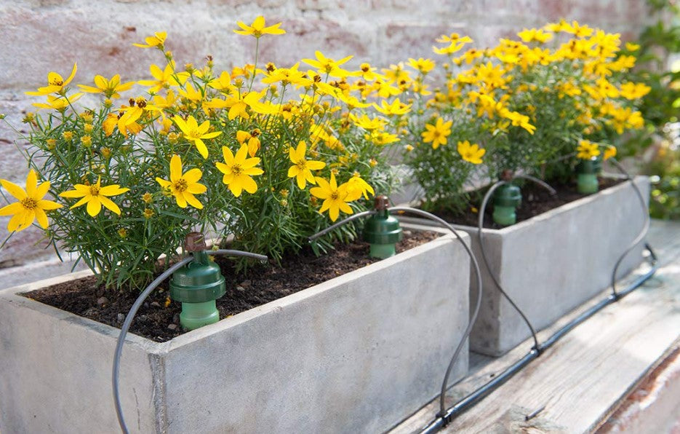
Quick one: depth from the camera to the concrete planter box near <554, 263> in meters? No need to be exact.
1.4 m.
